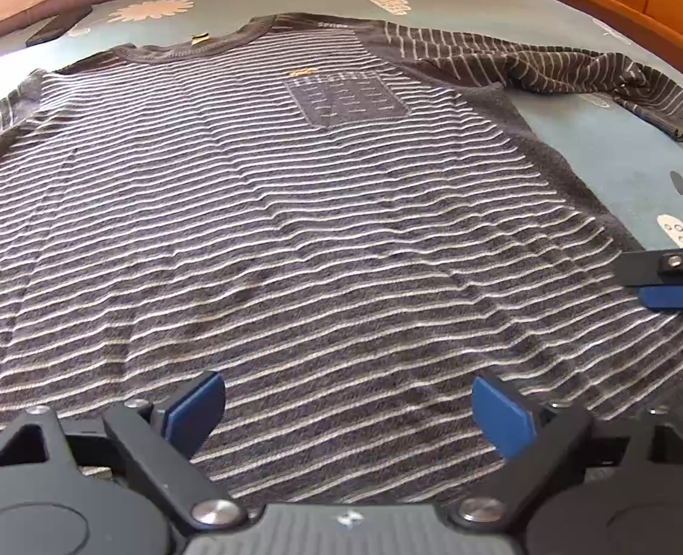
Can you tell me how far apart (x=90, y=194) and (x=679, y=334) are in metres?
0.401

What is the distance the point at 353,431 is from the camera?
0.184 meters

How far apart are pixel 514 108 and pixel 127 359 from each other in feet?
1.192

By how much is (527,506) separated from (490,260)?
0.681ft

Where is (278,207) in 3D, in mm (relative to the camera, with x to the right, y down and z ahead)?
(-39, -42, 273)

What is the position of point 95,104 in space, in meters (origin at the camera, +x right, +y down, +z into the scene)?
(-0.240, -0.166, 0.369)

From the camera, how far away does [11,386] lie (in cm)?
17.9

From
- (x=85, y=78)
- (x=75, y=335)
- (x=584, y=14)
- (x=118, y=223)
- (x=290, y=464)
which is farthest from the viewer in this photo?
(x=584, y=14)

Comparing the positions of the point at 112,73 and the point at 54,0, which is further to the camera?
the point at 54,0

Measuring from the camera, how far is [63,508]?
5.5 centimetres

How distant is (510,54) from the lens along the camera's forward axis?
0.407 m

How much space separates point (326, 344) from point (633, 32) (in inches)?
36.74

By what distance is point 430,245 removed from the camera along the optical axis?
10.31 inches

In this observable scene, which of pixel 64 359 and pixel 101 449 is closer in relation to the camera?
pixel 101 449

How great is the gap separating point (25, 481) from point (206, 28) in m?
0.617

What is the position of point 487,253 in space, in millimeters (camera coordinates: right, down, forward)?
(87, -14, 260)

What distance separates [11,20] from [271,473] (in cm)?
98.2

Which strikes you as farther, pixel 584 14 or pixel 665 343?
pixel 584 14

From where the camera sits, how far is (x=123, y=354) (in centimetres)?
20.2

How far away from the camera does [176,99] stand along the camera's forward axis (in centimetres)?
37.8

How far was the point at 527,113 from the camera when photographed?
0.393 metres

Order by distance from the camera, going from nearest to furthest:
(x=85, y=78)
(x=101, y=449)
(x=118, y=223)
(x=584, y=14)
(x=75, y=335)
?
(x=101, y=449) → (x=75, y=335) → (x=118, y=223) → (x=85, y=78) → (x=584, y=14)

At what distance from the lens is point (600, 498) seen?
5.7cm
